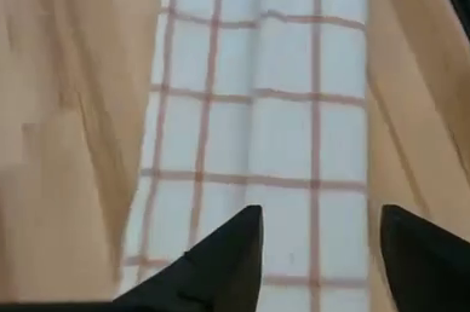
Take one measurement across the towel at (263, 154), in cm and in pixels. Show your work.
Actual size ≈ 17.4 cm
Edges: (141, 154), (366, 154)
Size in the image = 366 - 141 = 225 px
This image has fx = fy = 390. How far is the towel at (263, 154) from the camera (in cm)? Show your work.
Depth = focal length * actual size / size in the image = 390 * 17.4 / 225 = 30.2 cm
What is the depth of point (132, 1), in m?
0.339
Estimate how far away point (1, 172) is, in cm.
29.8
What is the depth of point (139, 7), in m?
0.337
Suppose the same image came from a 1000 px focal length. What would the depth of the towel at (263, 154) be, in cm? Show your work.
Depth = focal length * actual size / size in the image = 1000 * 17.4 / 225 = 77.3 cm
